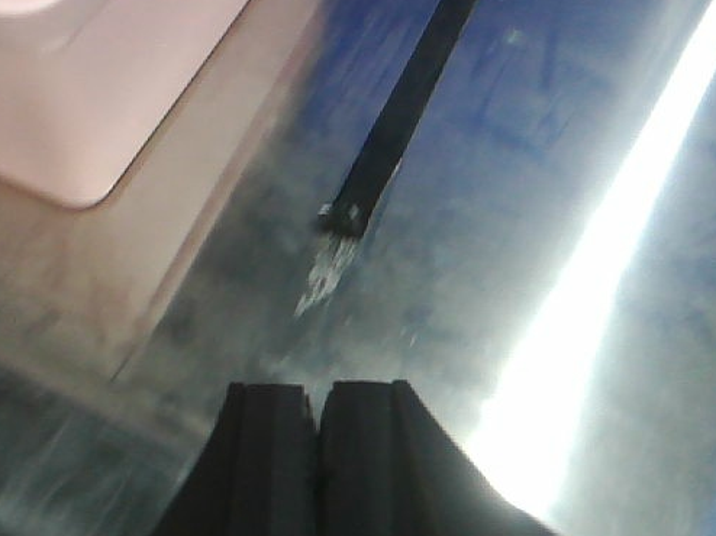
pixel [515, 488] z-depth	229mm
sensor-to-black tape strip seen at [410, 78] distance	318mm
distance from the black tape strip seen at [410, 78] to pixel [329, 322]	128mm
front-most of pixel [60, 322], pixel [499, 267]	pixel [60, 322]
pixel [712, 339] camera distance	267mm
dist pixel [712, 339] to pixel [2, 278]	250mm
depth to pixel [329, 322]	250mm
